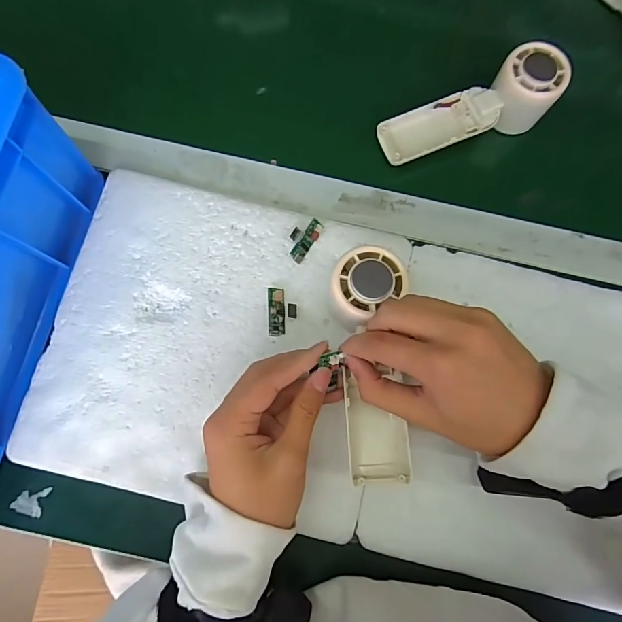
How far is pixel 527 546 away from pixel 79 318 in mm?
396

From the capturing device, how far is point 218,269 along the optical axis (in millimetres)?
344

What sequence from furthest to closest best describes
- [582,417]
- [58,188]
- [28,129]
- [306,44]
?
[306,44] → [58,188] → [28,129] → [582,417]

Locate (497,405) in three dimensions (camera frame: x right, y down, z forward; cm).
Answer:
(10.2, 5.1, 22.3)

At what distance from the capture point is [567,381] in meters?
0.236

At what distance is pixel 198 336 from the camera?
333 millimetres

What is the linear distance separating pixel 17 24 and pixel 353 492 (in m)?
0.664

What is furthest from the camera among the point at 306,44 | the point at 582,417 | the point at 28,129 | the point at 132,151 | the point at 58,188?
the point at 306,44

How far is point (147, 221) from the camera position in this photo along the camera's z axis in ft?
1.151

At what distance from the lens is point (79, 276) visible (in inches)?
13.35

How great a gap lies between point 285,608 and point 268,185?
1.096 feet

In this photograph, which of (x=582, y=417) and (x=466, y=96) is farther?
(x=466, y=96)

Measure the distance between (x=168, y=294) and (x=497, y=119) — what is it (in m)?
0.335

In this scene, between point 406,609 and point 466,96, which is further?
point 466,96

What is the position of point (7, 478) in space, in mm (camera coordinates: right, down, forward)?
(-233, 129, 314)

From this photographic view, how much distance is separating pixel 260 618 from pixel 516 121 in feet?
1.490

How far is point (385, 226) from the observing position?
374 millimetres

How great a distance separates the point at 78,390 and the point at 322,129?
39.1 cm

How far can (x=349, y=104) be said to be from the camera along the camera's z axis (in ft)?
1.575

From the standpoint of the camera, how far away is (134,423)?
1.046ft

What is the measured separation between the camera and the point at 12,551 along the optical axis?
3.000 feet

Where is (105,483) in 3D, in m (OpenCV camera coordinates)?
(-0.157, 0.132, 0.314)

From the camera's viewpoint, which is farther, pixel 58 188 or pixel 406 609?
pixel 58 188
